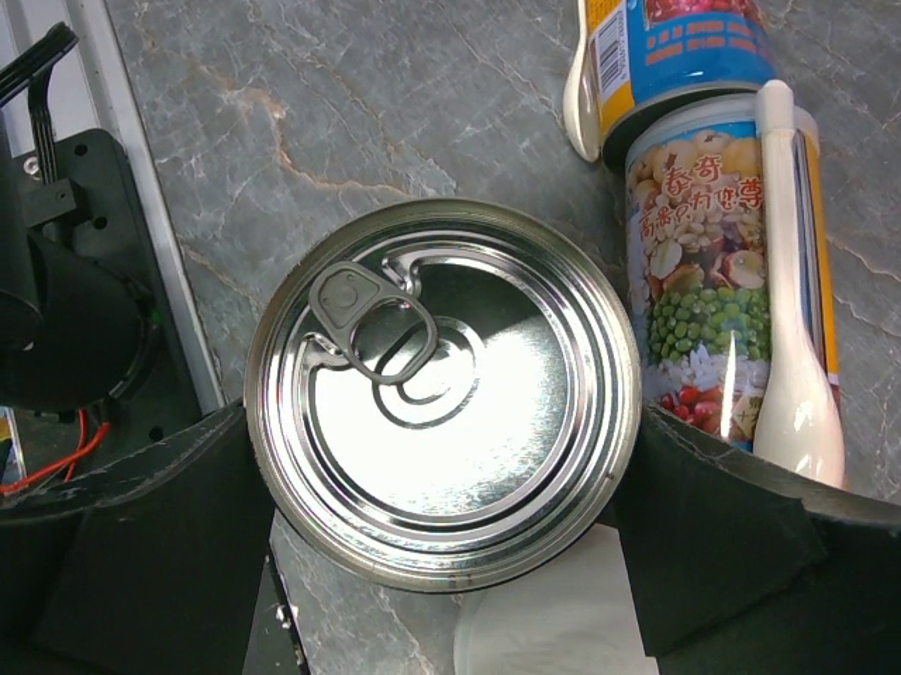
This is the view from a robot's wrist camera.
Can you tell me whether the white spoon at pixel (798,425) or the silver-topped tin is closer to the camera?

the silver-topped tin

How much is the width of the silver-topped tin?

around 3.2 inches

